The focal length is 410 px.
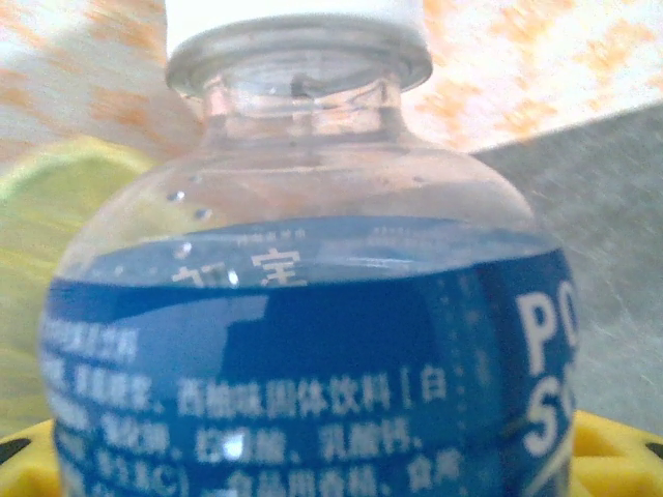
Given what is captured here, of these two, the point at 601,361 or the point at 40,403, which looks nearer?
the point at 40,403

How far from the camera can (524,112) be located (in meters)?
0.415

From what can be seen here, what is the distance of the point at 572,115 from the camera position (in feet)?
1.389

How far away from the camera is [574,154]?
0.425 m

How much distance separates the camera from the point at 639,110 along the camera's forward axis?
0.418 metres

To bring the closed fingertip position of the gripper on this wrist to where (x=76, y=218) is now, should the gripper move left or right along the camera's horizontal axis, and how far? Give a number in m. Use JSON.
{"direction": "left", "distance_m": 0.198}

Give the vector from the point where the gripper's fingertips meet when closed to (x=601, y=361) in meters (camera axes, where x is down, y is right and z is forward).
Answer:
(0.067, 0.232, 0.258)

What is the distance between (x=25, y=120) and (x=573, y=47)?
0.499m

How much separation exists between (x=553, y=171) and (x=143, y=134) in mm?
426

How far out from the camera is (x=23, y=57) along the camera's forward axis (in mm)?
316

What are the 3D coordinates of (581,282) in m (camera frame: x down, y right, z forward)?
(0.035, 0.232, 0.379)

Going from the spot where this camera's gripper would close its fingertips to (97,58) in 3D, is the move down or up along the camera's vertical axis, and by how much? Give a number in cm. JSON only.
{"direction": "up", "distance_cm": 18.5}

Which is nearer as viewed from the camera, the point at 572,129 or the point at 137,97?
the point at 137,97

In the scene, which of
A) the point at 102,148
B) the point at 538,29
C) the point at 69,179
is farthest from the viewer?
the point at 538,29

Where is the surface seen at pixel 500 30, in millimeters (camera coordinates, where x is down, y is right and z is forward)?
(-174, 134, 326)

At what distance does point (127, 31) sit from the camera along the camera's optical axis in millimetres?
303

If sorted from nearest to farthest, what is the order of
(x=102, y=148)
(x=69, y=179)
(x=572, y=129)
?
(x=102, y=148)
(x=69, y=179)
(x=572, y=129)

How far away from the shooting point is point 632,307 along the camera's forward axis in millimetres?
358

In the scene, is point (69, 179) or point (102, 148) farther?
point (69, 179)

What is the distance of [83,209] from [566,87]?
0.439 metres

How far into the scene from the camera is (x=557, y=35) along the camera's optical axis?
0.334m

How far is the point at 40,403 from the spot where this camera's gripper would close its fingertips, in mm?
349

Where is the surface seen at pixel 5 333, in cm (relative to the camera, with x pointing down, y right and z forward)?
(7.0, -25.9, 31.5)

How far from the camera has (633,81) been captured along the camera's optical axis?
1.270ft

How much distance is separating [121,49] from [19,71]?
91 millimetres

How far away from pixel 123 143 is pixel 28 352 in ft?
0.702

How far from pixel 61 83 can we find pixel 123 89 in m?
0.048
